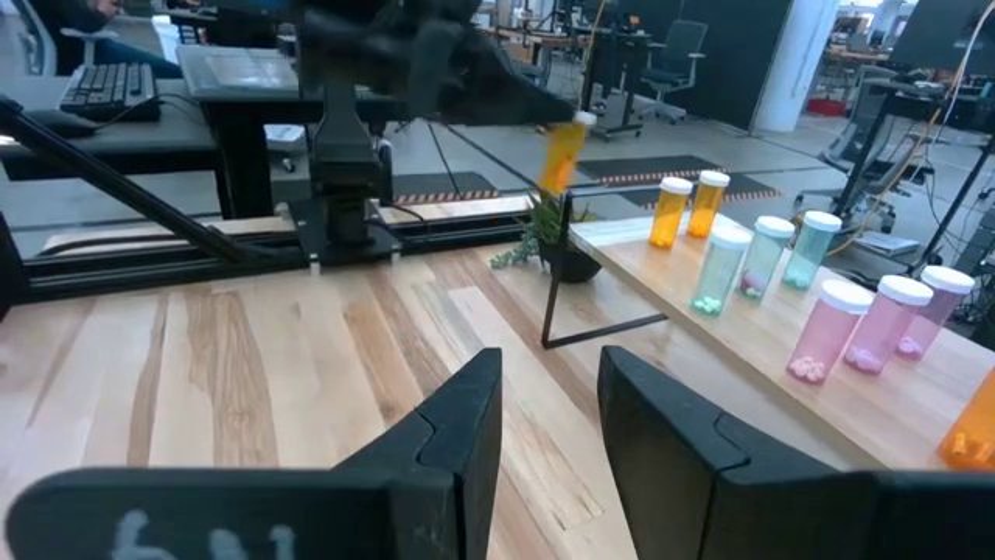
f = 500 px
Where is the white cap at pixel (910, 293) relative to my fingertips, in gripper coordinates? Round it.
9 in to the right, 2 in down and 7 in forward
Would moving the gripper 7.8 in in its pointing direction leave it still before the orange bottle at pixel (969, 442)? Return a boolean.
false
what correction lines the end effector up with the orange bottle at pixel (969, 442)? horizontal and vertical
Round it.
9 in to the right and 4 in down
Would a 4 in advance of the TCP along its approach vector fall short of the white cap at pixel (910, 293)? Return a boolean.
true
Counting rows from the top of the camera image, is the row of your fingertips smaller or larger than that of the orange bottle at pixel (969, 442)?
smaller
